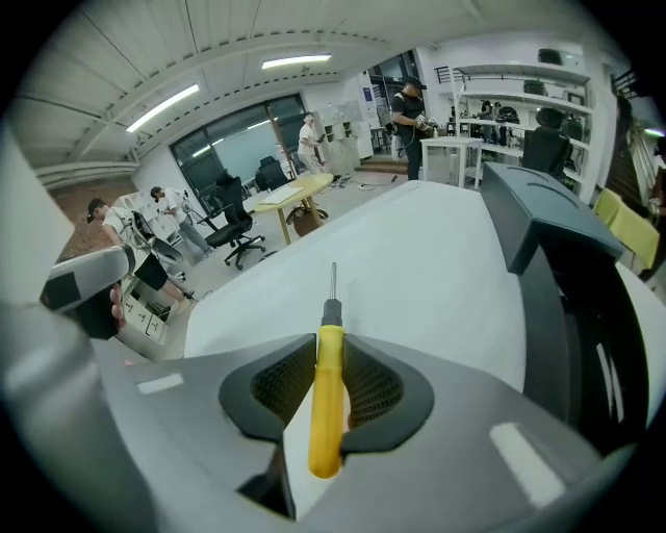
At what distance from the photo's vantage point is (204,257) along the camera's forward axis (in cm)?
261.8

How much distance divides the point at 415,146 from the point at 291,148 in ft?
11.423

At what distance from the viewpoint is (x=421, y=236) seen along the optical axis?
0.679 feet

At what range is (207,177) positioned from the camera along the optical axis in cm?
317.1

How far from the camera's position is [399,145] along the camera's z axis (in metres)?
1.887

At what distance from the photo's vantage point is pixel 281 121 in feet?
10.858

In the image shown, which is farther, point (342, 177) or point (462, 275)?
point (342, 177)

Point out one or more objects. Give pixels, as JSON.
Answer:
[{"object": "screwdriver", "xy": [329, 384]}, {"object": "drawer", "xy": [589, 324]}]

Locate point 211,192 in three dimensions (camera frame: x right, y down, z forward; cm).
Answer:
(-316.2, -181.9, 339.3)

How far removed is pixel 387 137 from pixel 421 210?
6.062 m

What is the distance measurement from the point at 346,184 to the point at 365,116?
9.420 feet

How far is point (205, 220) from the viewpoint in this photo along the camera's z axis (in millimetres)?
1725

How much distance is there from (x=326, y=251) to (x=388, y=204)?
172mm

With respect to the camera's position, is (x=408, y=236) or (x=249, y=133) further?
(x=249, y=133)

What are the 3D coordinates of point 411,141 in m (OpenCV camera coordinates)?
(1.061, -1.577, 1.645)

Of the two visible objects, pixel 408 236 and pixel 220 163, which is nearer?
pixel 408 236

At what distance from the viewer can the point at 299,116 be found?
340.8cm

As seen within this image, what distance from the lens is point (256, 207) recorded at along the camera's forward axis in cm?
99.3
